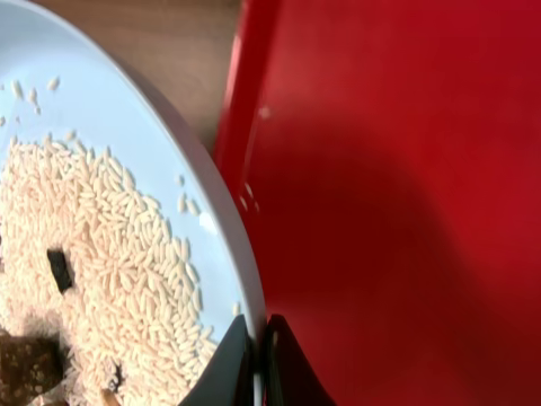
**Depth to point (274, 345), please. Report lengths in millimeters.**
The camera is 74 mm from point (274, 345).

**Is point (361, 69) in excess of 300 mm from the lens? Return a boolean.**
false

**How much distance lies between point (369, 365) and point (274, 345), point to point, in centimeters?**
It's about 14.6 cm.

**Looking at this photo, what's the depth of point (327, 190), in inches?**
I'd say 7.7 in.

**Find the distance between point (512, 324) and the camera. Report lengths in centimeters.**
About 17.4 cm from the camera.

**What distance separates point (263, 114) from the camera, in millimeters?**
The depth is 203 mm.

